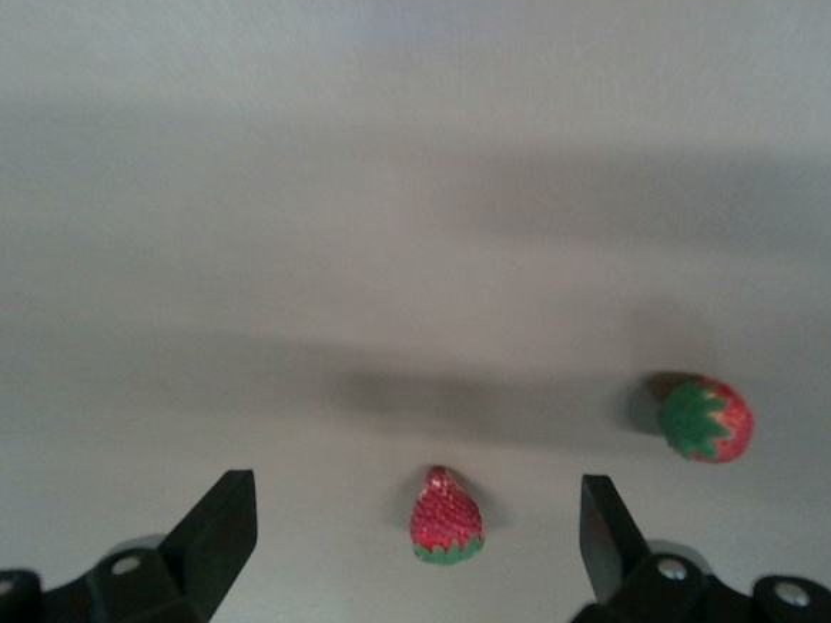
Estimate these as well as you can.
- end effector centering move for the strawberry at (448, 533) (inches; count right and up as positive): [+0.3, -1.8]
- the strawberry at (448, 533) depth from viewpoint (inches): 8.6
